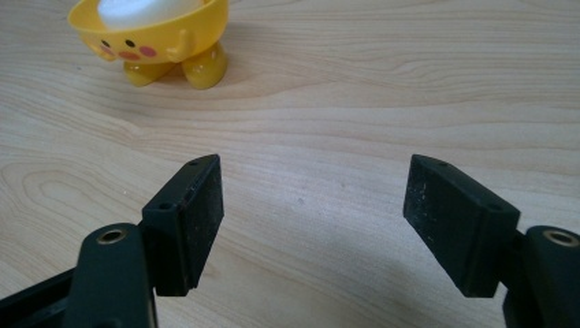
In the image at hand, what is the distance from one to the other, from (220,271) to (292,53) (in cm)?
15.8

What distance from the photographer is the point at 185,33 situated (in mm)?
178

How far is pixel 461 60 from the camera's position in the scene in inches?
7.08

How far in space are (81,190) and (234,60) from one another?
0.140 meters

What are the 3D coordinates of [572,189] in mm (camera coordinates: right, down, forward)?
(121, 11, 127)

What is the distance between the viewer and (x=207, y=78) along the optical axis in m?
0.214

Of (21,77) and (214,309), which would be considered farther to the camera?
(21,77)

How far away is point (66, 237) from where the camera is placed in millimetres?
173

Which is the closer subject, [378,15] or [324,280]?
[324,280]

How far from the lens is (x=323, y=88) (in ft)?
0.633

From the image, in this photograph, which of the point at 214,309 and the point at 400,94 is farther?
the point at 400,94

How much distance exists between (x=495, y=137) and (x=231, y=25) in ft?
0.723

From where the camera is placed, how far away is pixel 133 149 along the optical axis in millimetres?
201

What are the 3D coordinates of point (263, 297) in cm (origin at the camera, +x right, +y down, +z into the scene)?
(-1.2, 5.9, 13.1)

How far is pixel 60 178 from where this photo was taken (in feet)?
0.661

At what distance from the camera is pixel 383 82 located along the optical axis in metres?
0.184

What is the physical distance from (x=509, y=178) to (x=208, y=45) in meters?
0.187

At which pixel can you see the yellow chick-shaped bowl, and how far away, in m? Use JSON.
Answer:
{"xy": [153, 41], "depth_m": 0.179}
